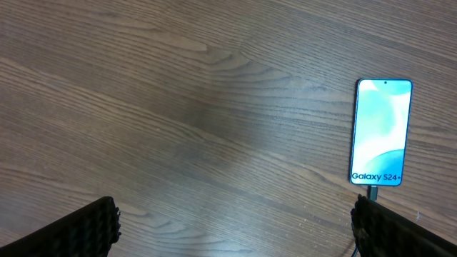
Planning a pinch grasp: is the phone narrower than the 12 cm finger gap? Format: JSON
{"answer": true}
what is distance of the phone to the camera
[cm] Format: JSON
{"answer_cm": 33.0}
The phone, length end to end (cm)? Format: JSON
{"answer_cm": 15.7}
